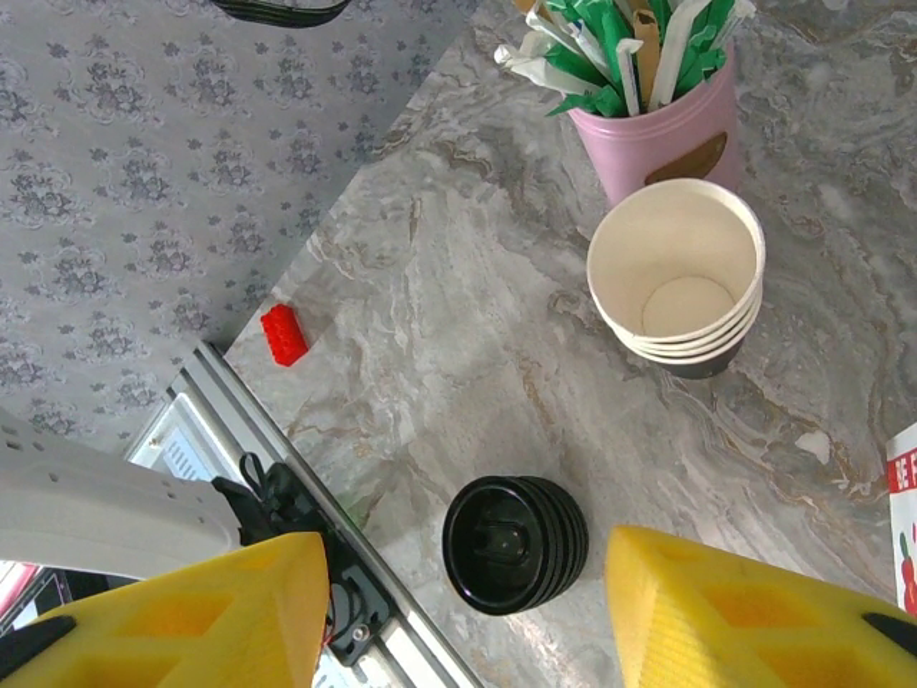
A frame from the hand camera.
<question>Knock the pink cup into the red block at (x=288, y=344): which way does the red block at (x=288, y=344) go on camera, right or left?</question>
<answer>Left.</answer>
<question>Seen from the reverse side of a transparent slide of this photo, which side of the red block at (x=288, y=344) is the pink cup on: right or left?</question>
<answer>Left.</answer>
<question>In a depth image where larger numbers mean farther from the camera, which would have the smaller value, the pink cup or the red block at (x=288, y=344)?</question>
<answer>The pink cup.</answer>
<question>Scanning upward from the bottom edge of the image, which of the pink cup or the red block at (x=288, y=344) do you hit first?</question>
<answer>The red block.</answer>
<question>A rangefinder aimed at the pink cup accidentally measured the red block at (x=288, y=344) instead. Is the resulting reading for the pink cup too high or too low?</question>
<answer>Too high.</answer>
